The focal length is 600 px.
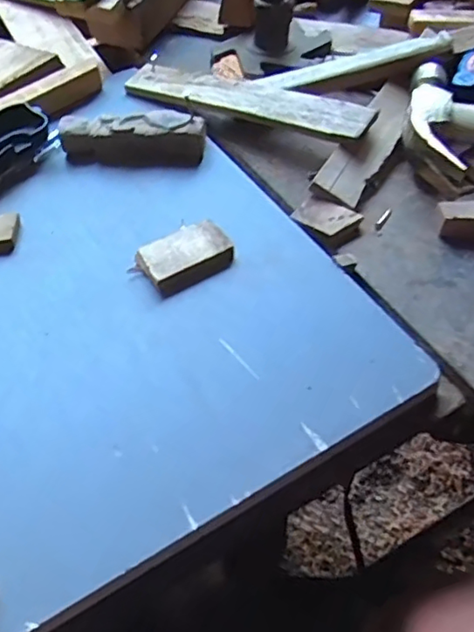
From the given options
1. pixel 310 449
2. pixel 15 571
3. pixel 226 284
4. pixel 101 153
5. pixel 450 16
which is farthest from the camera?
pixel 450 16

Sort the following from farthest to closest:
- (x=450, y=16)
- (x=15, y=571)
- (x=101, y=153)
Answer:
(x=450, y=16) > (x=101, y=153) > (x=15, y=571)

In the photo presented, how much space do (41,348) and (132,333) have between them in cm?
5.6

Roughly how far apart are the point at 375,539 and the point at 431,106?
31.00 inches

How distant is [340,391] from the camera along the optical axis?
1.108 feet

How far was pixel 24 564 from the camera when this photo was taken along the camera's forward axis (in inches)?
11.34

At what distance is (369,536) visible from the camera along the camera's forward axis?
3.384 feet

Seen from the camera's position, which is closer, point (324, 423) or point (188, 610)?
point (324, 423)

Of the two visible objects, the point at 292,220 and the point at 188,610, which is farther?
the point at 188,610

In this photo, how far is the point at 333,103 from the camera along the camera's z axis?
45.1 cm

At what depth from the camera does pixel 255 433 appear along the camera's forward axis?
324mm

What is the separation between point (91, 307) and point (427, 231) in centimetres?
23.2

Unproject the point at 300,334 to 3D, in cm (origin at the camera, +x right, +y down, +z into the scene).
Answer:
(3.7, 1.1, 36.3)

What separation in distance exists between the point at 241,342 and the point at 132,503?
0.108 meters

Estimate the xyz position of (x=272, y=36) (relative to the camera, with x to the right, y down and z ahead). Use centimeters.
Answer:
(3.3, -25.5, 52.5)

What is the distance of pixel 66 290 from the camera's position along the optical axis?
0.381m

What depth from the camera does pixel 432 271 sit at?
1.301 ft

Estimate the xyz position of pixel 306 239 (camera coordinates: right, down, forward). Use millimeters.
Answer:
(46, -51, 400)

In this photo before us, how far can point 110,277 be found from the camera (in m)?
0.385

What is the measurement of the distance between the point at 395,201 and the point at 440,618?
0.259 metres

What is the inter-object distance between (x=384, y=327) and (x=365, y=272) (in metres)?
0.048

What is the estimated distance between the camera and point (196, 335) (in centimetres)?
35.9

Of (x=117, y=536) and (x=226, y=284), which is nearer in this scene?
(x=117, y=536)
